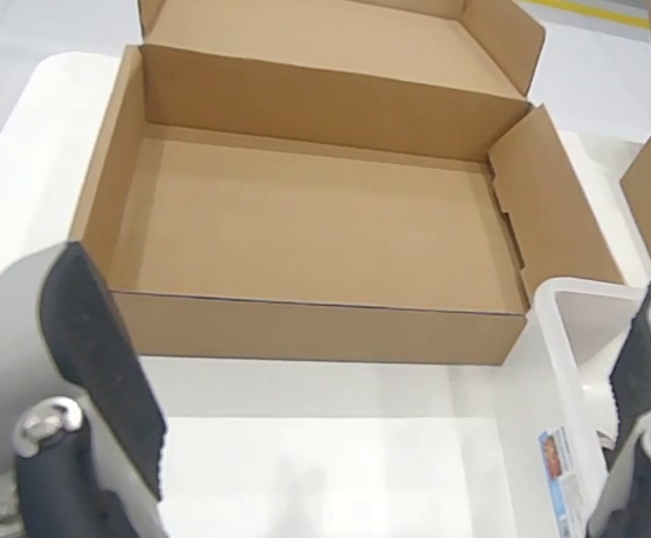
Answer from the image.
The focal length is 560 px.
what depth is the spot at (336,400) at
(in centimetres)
about 33.3 cm
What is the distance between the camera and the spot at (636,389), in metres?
about 0.098 m
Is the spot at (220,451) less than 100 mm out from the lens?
no
